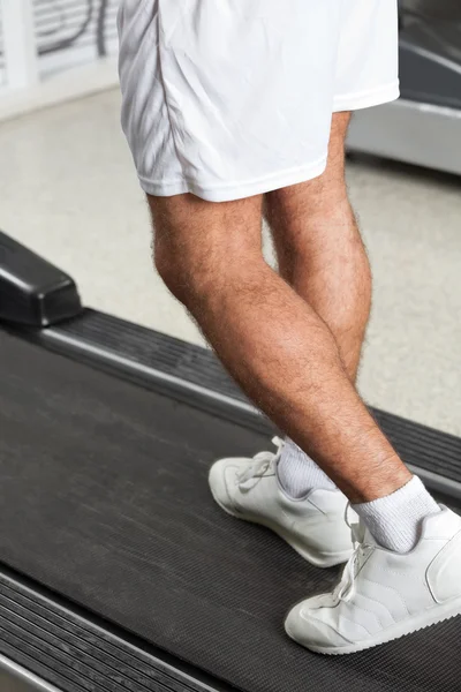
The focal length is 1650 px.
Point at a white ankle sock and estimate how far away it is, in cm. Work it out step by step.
Location: (399, 516)
Edge pixels: (371, 534), (430, 495)
Size in the image = sqrt((430 - 371)^2 + (534 - 495)^2) = 71 px
Actual size ≈ 9.6 cm
Depth = focal length * actual size / size in the image = 1650 * 9.6 / 71 = 223.1 cm
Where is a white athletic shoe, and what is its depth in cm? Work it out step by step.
Location: (281, 510)
Edge pixels: (213, 465), (353, 550)
Size in the image = sqrt((353 - 213)^2 + (550 - 465)^2) = 164 px
Actual size ≈ 26.0 cm
Depth = focal length * actual size / size in the image = 1650 * 26.0 / 164 = 261.6 cm
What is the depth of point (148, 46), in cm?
218.1
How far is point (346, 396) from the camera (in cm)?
226.3
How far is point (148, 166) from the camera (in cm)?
223.7
